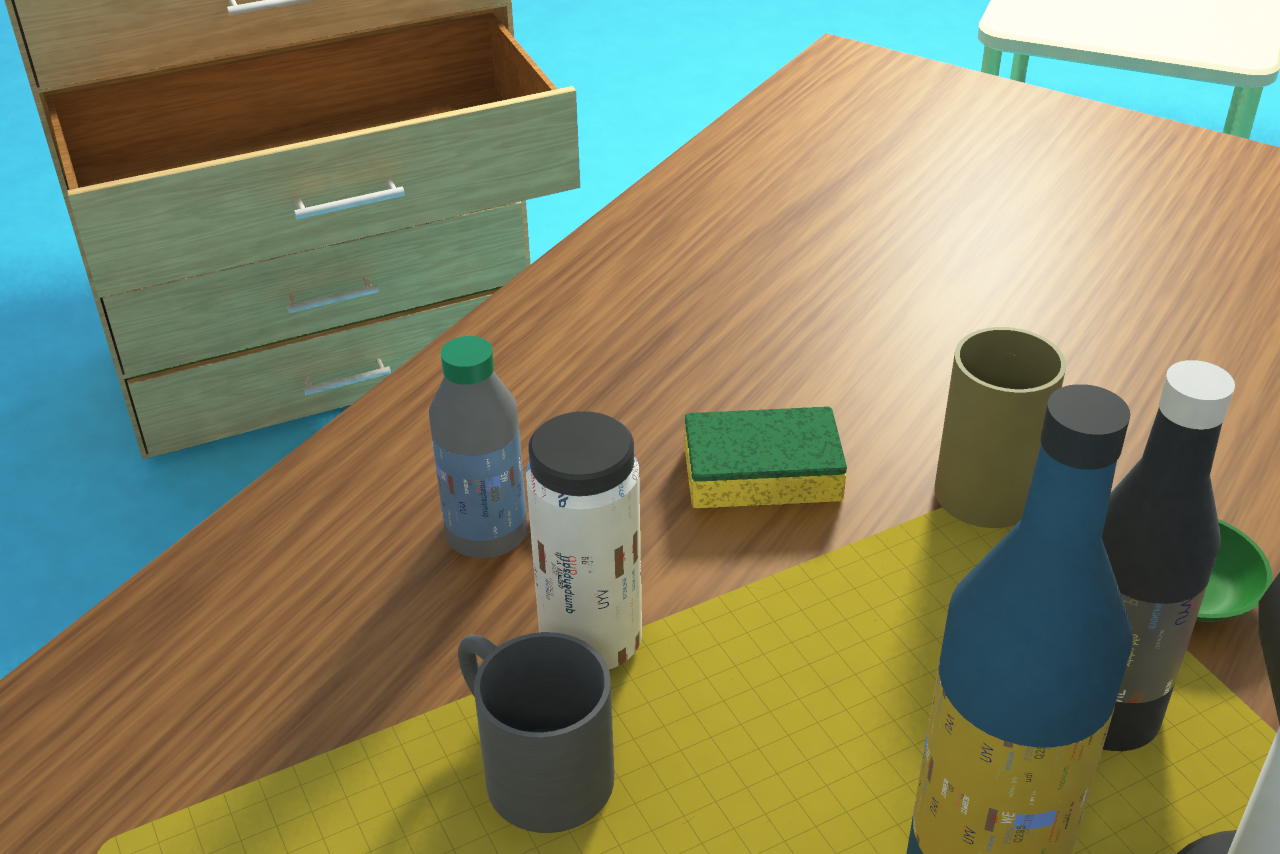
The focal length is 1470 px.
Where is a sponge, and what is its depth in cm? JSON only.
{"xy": [764, 457], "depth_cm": 94.7}
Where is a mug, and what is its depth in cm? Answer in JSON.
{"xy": [542, 700], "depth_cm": 79.7}
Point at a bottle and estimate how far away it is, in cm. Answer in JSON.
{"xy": [477, 453], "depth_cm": 86.8}
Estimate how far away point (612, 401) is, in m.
1.042
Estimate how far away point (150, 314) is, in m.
2.051
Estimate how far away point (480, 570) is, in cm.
91.4
